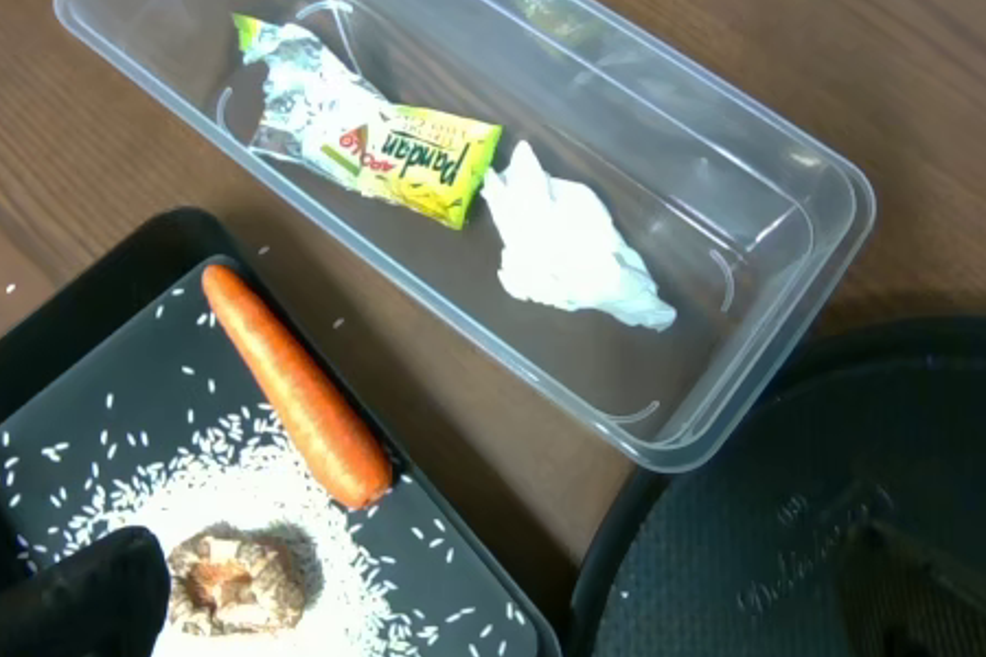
<question>Seen from the camera, which direction should I sweep my arm to get from the white tissue at pixel 572,268 over to the carrot at pixel 334,441: right or left? Format: JSON</question>
<answer>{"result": "left"}</answer>
<question>If the carrot at pixel 334,441 were turned to face toward the white tissue at pixel 572,268, which way would it face in the image, left or right? Format: JSON</question>
<answer>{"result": "right"}</answer>
